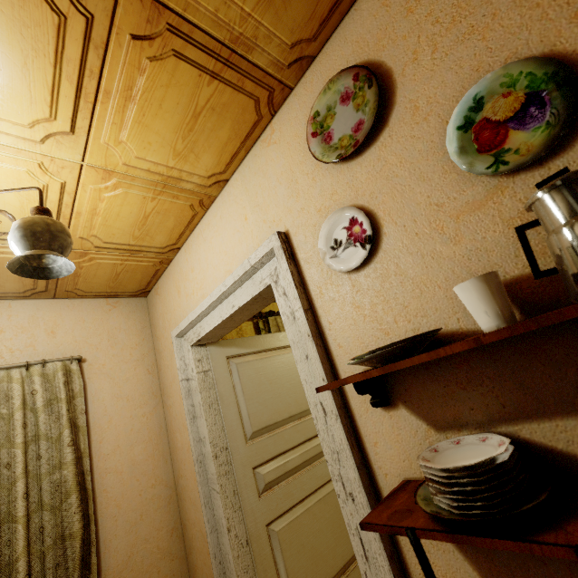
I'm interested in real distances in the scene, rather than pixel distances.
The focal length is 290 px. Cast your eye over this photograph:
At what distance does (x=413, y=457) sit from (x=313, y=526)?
5.80ft

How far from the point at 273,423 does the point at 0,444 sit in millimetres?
1869

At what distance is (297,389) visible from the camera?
2.73 m

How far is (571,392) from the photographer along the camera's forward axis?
729 millimetres

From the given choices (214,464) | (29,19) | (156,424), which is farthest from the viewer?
(156,424)

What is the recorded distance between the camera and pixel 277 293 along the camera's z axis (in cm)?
153

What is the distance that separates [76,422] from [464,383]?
2618mm

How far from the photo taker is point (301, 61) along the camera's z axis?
53.1 inches

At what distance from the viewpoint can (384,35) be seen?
3.61 ft

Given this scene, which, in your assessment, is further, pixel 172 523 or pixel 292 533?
pixel 172 523

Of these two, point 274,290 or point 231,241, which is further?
point 231,241

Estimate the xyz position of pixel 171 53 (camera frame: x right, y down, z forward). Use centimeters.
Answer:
(-47, -95, 117)

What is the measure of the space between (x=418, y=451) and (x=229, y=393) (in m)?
1.60

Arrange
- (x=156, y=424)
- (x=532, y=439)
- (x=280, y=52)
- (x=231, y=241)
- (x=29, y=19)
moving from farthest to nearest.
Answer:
(x=156, y=424), (x=231, y=241), (x=280, y=52), (x=29, y=19), (x=532, y=439)

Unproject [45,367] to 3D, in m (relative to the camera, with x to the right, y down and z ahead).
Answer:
(-1.88, 0.61, 2.24)

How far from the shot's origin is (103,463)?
7.53 ft

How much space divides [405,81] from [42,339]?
304cm

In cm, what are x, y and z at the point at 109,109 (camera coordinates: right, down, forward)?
(-80, -80, 129)

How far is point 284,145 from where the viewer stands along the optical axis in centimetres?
151

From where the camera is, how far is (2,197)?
1.53 meters

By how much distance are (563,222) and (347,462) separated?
1046 millimetres

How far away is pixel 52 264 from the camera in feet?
3.98

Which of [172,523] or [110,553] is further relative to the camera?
[172,523]
